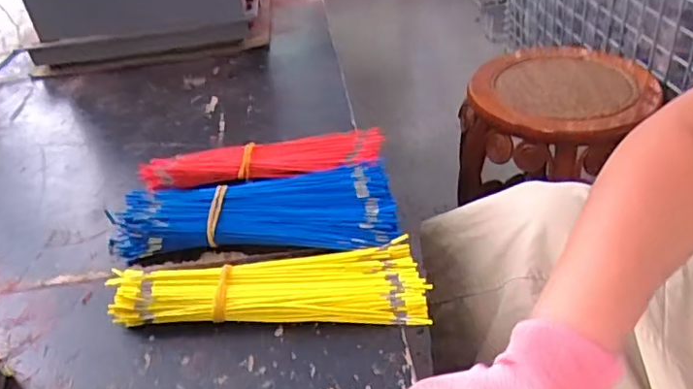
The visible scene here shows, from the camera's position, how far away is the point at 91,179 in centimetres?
61.5

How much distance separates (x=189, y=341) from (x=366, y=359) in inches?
5.35

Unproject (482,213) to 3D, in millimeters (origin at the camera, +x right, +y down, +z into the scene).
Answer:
(130, 19, 558)

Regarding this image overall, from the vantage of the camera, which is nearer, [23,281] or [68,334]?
[68,334]

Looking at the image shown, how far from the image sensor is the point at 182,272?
46.5 centimetres

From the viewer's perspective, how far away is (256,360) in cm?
41.7

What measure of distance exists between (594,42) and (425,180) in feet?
1.619

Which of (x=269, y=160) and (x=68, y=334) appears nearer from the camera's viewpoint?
(x=68, y=334)

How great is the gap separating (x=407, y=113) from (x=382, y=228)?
1.181 meters

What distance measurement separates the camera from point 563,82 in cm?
101.6

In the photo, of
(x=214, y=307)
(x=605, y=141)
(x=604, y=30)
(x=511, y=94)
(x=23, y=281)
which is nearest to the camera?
(x=214, y=307)

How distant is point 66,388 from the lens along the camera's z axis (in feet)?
1.359

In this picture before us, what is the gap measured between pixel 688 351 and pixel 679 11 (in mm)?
732

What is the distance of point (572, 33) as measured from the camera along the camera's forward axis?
1.308 m

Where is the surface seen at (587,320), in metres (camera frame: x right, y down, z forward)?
(0.124, 0.065, 0.301)

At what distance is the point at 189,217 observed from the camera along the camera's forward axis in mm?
501

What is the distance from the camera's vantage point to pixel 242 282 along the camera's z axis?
451 millimetres

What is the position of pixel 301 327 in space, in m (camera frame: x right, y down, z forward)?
(-0.034, 0.099, 0.432)

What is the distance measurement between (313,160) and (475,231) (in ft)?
0.566

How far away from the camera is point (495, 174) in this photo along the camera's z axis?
1.305 meters

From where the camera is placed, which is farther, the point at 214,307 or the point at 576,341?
the point at 214,307

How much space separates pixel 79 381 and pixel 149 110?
0.392 m

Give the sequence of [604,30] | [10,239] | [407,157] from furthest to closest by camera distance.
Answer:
1. [407,157]
2. [604,30]
3. [10,239]
